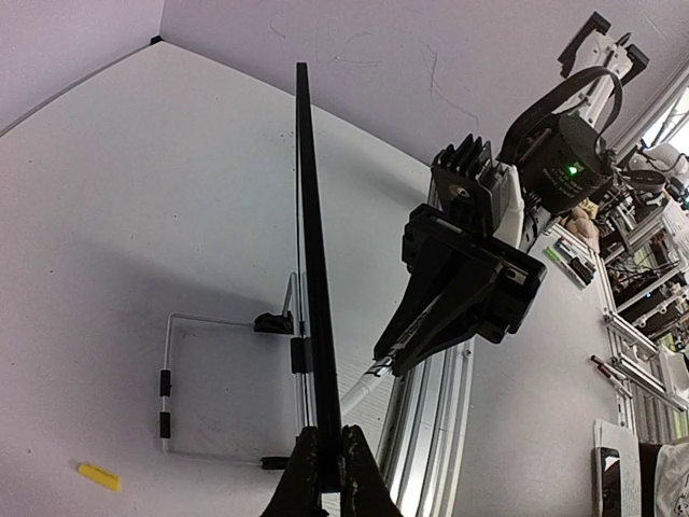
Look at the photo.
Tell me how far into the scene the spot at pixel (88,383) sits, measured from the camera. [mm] Roughly 296 millimetres
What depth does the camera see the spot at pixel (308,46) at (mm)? Roughly 692 millimetres
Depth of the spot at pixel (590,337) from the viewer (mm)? Roughly 638 millimetres
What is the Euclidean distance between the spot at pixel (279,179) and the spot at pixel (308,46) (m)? Roughly 0.343 metres
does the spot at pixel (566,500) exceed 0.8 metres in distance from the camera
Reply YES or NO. NO
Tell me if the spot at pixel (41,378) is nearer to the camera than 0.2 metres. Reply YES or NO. NO
